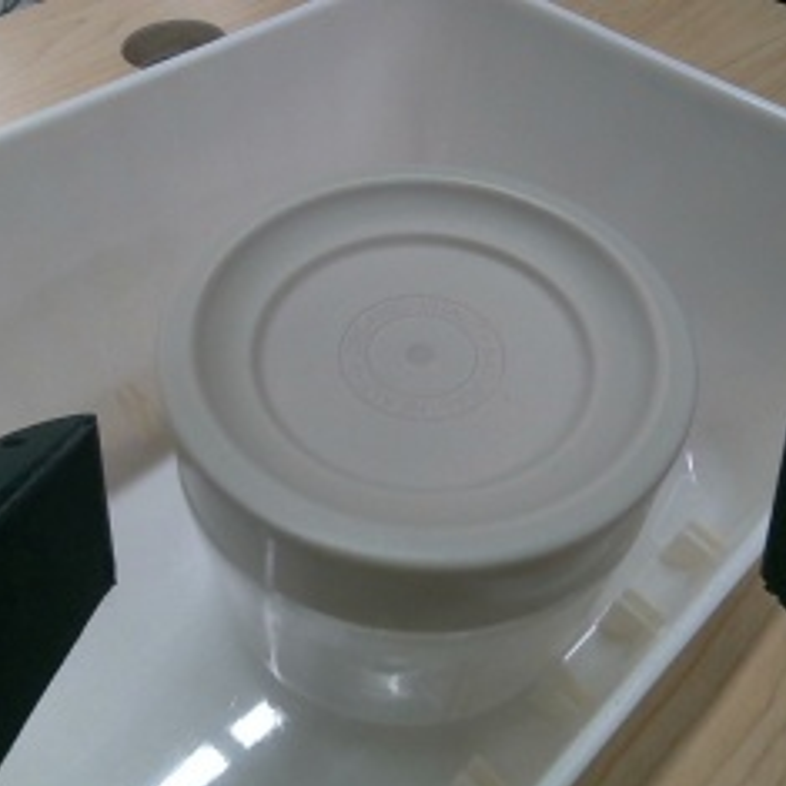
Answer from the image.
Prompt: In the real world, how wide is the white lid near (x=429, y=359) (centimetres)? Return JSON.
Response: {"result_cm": 7}

